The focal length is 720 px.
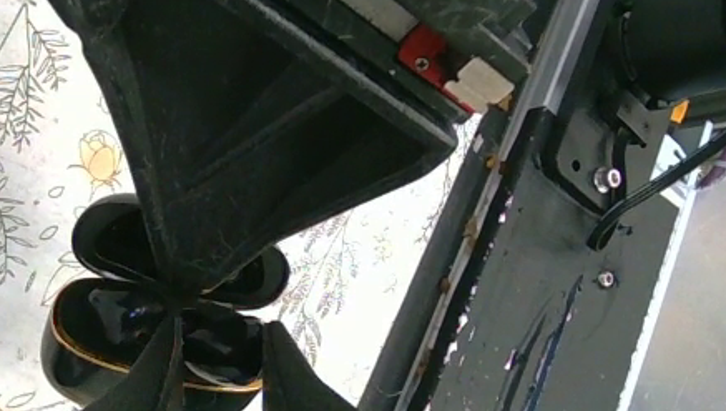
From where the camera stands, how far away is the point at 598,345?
0.407 metres

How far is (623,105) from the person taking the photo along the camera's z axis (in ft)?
1.358

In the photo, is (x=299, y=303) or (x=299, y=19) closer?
(x=299, y=19)

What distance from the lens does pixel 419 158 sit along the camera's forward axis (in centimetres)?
12.7

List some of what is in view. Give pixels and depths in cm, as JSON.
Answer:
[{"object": "small black pebble-shaped charging case", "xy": [107, 333], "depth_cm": 14.6}]

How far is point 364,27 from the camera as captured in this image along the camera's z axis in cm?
11.1

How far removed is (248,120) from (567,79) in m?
0.312

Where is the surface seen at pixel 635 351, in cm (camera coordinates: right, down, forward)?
(14.9, 8.2, 42.5)

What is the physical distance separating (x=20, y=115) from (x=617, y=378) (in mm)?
336

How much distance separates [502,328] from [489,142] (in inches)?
3.74

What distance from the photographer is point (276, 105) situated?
12.6 centimetres

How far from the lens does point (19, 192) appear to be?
243 mm

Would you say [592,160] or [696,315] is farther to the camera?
[696,315]

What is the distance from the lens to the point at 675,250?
0.453m

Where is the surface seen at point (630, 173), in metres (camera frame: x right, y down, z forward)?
(0.143, -0.017, 0.422)

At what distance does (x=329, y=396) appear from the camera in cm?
10.1

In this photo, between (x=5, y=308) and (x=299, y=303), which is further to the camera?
(x=299, y=303)

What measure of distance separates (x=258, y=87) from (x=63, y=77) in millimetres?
162
